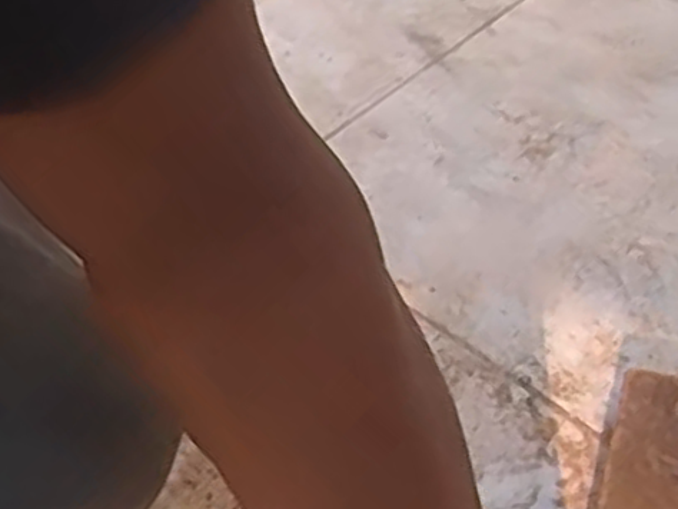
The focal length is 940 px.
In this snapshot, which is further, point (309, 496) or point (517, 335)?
point (517, 335)

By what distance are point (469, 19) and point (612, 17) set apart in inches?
4.89

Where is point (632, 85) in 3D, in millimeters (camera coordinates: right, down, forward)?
(232, -134, 729)

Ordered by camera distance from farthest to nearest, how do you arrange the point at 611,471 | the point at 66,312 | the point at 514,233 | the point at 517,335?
the point at 514,233, the point at 517,335, the point at 611,471, the point at 66,312

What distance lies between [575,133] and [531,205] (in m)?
0.079

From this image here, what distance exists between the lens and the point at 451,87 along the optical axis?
2.477 feet

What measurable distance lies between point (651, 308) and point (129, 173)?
1.412ft

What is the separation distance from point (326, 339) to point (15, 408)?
140mm

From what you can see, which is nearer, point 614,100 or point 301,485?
point 301,485

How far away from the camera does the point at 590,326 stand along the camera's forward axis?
56.6 centimetres

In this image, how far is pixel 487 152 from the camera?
690 mm

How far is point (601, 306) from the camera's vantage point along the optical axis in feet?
1.894

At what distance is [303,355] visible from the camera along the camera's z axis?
23.2 centimetres

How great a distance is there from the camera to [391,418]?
235mm

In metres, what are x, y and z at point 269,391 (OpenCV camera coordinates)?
(-0.017, 0.034, 0.236)

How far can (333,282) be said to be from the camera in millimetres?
232

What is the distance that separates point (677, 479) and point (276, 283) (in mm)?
286

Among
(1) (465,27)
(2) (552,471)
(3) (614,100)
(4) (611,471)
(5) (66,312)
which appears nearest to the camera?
(5) (66,312)

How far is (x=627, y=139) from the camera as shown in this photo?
2.217 feet

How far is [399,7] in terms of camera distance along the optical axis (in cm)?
84.3

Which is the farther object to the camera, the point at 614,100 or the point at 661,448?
the point at 614,100

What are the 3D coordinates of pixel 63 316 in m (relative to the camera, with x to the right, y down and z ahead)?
(-0.098, 0.023, 0.345)
